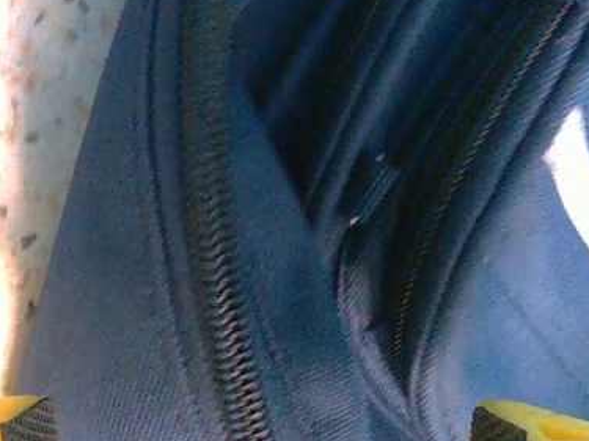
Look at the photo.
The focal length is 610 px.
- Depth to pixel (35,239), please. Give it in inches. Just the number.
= 4.7
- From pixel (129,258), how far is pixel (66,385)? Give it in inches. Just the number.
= 1.2
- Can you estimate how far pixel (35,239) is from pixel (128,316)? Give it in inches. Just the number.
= 1.4
